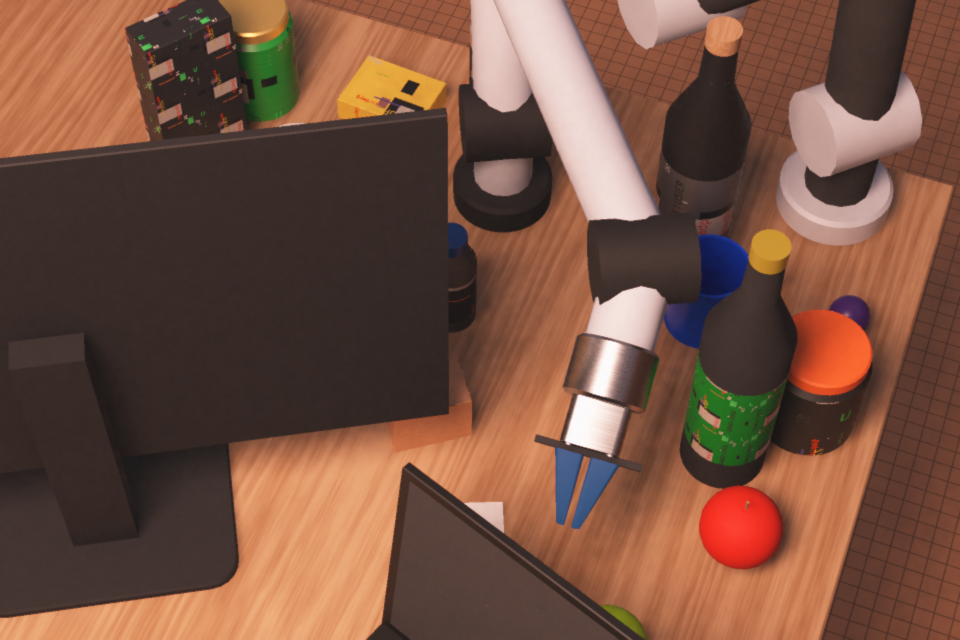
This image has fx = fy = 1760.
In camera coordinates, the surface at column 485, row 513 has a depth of 1.53 metres.
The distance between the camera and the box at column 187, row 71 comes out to 1.64 metres.
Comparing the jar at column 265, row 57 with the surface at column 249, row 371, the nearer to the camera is the surface at column 249, row 371.
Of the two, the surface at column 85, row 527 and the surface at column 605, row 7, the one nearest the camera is the surface at column 85, row 527.
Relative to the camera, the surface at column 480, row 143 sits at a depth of 1.62 metres.
